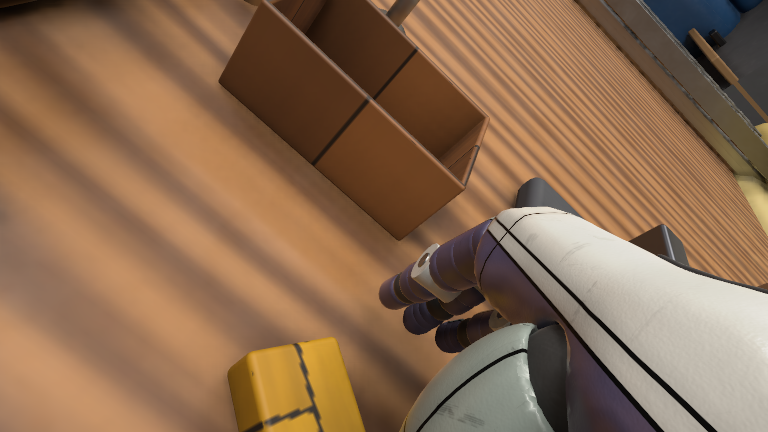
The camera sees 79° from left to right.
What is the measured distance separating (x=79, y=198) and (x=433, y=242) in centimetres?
19.5

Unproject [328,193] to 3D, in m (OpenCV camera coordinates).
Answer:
(-0.032, -0.013, 0.265)

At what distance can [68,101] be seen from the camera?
0.643 ft

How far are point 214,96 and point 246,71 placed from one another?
0.022m

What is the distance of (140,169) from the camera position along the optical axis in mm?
200

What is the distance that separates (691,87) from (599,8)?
1.161 ft

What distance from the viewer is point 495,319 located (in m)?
0.178

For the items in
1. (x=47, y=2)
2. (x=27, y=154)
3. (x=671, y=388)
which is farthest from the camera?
(x=47, y=2)

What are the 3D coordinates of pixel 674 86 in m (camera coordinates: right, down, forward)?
(0.884, -0.394, 1.413)

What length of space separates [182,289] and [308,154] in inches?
4.32

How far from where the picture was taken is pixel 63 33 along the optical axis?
0.697 feet

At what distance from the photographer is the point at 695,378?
2.18 inches

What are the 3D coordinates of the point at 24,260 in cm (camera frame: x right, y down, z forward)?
(-12.0, 1.5, 15.5)

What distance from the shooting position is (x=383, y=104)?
336mm

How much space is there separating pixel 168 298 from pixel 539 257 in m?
0.142

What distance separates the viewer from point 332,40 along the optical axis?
1.054 feet

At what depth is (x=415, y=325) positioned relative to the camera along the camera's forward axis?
0.667 ft

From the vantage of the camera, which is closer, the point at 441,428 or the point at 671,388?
the point at 671,388

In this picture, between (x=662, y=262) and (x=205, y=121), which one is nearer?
(x=662, y=262)

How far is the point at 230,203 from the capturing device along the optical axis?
219 millimetres

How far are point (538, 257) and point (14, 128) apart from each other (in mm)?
194

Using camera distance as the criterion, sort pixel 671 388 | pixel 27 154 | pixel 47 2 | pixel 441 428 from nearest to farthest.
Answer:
pixel 671 388 → pixel 441 428 → pixel 27 154 → pixel 47 2

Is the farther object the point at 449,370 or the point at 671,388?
the point at 449,370
